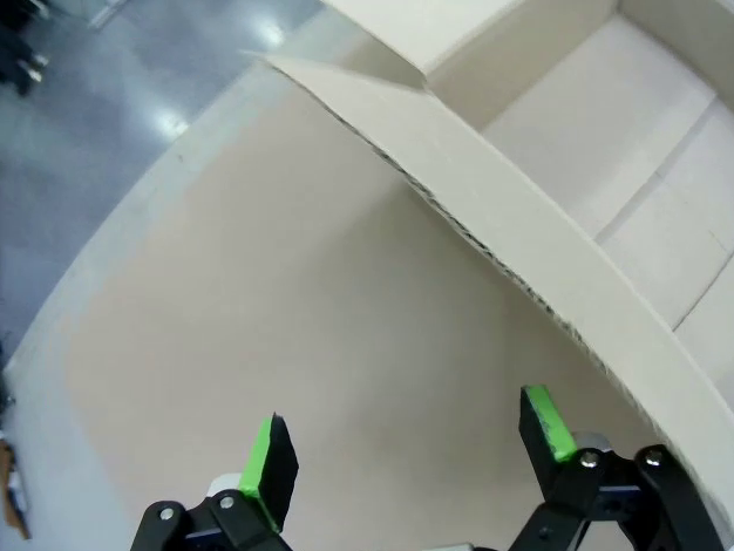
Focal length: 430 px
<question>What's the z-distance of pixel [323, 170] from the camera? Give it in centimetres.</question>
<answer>34.5</answer>
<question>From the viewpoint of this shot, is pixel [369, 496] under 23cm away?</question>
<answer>No.</answer>
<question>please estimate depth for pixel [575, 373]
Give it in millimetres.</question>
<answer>274</answer>
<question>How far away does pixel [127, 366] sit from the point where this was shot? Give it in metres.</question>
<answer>0.371</answer>
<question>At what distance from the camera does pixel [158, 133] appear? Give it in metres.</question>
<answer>1.579</answer>
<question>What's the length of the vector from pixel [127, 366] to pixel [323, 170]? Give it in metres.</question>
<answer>0.271</answer>
